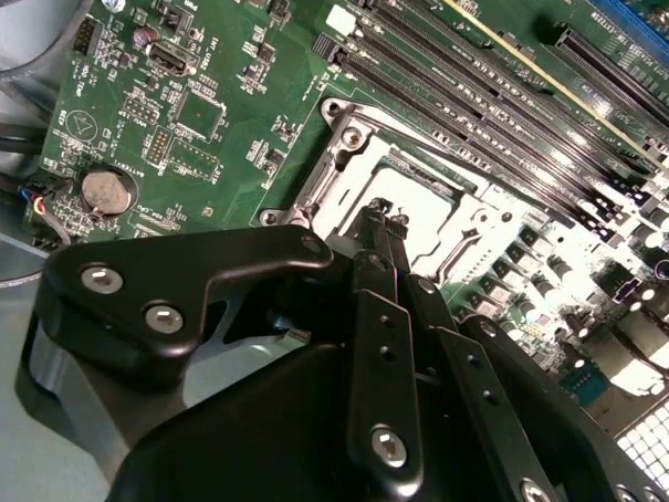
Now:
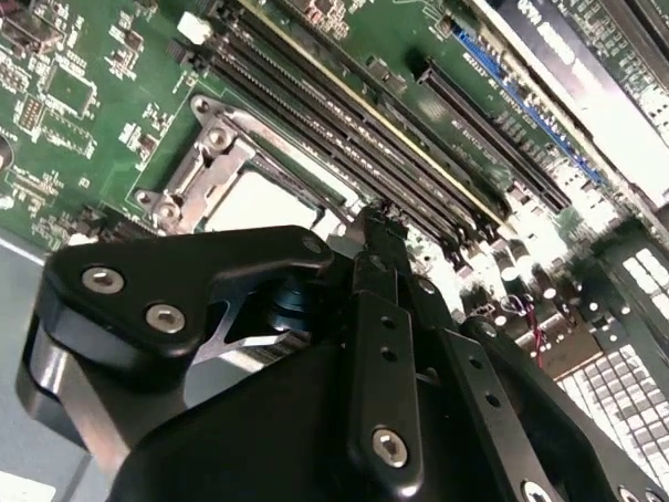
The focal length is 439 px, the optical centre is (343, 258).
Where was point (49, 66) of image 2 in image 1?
[180, 93]
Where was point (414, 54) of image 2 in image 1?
[542, 22]
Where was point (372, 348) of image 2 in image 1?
on the gripper
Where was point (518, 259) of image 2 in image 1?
[660, 223]
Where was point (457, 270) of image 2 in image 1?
[606, 240]
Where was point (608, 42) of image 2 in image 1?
out of view
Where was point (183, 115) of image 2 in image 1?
[312, 122]
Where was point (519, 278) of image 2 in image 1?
[658, 246]
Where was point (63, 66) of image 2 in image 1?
[194, 91]
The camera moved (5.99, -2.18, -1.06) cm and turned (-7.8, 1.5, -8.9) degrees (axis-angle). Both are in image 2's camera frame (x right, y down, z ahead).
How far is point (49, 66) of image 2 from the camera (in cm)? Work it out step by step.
In image 1: (180, 93)
Lens distortion: small
Corrected for the turn = (180, 93) rotated by (7.8, -1.5, 8.9) degrees = (190, -8)
Parallax in x = 190 − 49 = 141 px
Pixels from centre = 190 − 343 = -153 px
Depth = (focal length × move right − pixels from centre × move ahead) / parallax = (439 × 5.99 − (-153) × (-1.06)) / 141 = (2629.61 − 162.18) / 141 = 2467.43 / 141 = 17.5 cm
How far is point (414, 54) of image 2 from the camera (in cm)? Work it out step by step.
In image 1: (542, 22)
Lens distortion: small
Corrected for the turn = (542, 22) rotated by (7.8, -1.5, 8.9) degrees = (585, -21)
Parallax in x = 585 − 414 = 171 px
Pixels from centre = 585 − 343 = 242 px
Depth = (focal length × move right − pixels from centre × move ahead) / parallax = (439 × 5.99 − 242 × (-1.06)) / 171 = (2629.61 − (-256.52)) / 171 = 2886.13 / 171 = 16.9 cm
